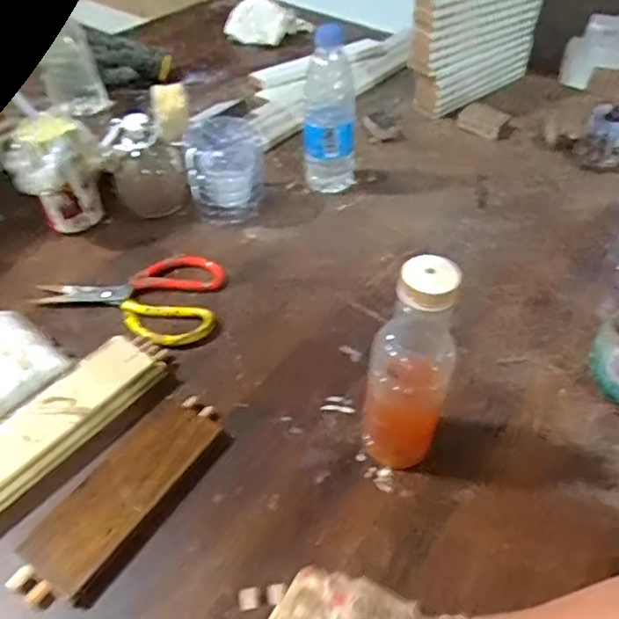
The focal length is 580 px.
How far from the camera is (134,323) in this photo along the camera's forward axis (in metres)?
0.61

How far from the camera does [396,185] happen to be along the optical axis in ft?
2.63

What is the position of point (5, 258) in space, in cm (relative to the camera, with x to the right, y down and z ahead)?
(-36.3, -6.0, 68.9)

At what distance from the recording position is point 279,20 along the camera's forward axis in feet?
3.69

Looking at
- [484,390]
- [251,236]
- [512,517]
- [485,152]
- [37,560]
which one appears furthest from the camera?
[485,152]

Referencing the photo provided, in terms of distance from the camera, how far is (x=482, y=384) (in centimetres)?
57.5

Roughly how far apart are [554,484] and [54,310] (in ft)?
1.75

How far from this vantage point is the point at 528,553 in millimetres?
464

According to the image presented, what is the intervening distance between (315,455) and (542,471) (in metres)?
0.20

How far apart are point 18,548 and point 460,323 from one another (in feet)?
1.48

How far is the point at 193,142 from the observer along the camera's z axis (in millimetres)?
703

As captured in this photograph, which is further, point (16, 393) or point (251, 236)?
point (251, 236)

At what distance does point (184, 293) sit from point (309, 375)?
0.585ft

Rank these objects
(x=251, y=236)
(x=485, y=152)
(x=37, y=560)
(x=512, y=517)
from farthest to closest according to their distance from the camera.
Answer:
(x=485, y=152)
(x=251, y=236)
(x=512, y=517)
(x=37, y=560)

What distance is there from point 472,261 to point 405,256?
0.261 ft

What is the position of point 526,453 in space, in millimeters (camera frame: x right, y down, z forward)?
(197, 131, 525)

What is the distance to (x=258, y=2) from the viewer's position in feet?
3.71

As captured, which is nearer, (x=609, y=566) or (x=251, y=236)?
(x=609, y=566)

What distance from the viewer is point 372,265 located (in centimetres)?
70.3

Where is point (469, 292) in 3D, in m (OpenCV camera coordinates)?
(0.182, -0.020, 0.659)

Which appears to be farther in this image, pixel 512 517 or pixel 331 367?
pixel 331 367

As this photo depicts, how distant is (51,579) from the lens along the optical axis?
433 millimetres

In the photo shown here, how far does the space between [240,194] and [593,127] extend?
48.2 centimetres
